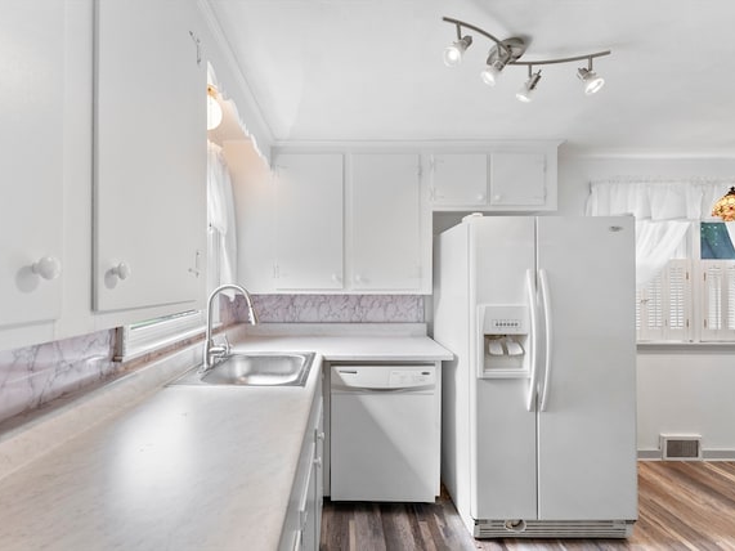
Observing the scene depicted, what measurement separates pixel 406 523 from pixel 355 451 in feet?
1.51

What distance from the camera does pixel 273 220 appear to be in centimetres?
272

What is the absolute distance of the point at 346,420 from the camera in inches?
89.8

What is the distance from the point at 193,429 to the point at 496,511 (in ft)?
5.55

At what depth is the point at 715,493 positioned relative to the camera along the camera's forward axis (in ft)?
8.34

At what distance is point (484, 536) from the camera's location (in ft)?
6.80

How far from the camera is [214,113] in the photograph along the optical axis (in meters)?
1.75

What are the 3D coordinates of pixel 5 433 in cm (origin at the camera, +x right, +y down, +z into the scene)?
(-76, 33, 81)

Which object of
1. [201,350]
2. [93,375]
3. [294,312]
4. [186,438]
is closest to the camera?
[186,438]

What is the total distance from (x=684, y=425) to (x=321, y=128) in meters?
3.44

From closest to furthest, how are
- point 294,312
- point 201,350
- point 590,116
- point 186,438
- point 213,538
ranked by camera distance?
point 213,538, point 186,438, point 201,350, point 590,116, point 294,312

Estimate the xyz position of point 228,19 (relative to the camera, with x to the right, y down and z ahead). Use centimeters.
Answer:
(-51, -94, 144)

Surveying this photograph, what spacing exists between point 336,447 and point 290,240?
4.48 feet

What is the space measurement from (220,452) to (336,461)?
149cm

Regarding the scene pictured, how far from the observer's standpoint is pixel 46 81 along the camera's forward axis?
594 mm

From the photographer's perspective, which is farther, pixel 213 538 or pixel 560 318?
pixel 560 318

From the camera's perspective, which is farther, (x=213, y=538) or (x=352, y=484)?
(x=352, y=484)

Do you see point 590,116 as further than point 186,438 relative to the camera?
Yes

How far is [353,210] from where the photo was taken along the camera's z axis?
2735 mm

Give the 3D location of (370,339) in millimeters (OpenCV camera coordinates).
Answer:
(17, 463, 2872)

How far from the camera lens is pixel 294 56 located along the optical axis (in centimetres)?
168

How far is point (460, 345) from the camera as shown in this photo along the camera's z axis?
7.33ft

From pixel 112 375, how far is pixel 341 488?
1.50 metres
